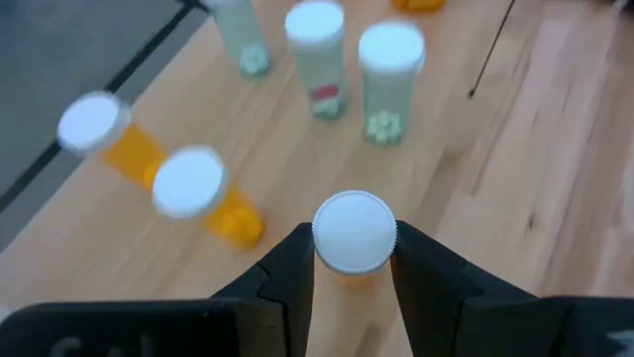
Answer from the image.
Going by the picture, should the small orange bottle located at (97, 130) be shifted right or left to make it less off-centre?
Right
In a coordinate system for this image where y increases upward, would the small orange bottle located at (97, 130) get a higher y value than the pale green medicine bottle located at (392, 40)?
No
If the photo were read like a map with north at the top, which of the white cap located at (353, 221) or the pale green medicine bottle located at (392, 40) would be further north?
The pale green medicine bottle
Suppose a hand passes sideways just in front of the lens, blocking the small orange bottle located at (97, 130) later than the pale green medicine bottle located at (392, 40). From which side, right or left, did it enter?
Right
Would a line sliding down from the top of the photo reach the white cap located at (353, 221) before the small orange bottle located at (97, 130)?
No
